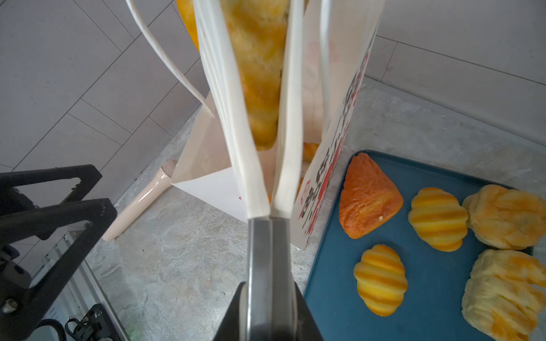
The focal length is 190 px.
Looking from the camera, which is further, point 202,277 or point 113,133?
point 113,133

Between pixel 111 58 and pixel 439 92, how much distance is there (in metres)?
0.66

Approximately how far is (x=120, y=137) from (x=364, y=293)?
60.2 centimetres

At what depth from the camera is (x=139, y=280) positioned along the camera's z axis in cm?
41.6

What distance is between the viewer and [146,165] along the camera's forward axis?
0.56 meters

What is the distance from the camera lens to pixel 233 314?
7.2 cm

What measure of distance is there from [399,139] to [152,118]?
58.8 centimetres

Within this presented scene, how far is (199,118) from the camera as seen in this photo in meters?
0.16

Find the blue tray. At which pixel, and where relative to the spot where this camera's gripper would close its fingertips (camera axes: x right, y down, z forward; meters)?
(434, 295), offset (0.261, 0.106, 0.194)

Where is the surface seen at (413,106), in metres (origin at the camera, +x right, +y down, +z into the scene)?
(0.305, -0.147, 0.390)

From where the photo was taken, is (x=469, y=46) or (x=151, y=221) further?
(x=151, y=221)

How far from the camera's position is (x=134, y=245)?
0.44 meters

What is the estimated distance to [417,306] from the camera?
0.29 meters

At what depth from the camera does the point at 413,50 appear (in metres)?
0.36

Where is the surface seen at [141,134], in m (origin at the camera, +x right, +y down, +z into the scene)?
(-0.325, -0.124, 0.513)

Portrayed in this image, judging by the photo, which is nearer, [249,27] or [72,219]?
[249,27]

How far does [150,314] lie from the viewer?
38.8cm

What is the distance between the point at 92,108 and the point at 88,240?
41.8 centimetres
